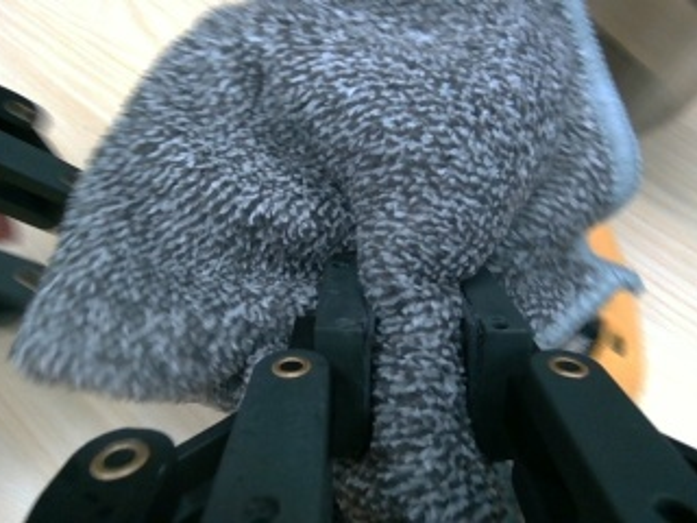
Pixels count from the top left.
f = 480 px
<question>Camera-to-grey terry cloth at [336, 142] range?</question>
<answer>8.8 centimetres</answer>
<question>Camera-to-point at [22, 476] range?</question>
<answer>17.0 centimetres</answer>
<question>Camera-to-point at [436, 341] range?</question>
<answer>7.9 centimetres</answer>
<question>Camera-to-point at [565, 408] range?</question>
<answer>6.0 centimetres</answer>
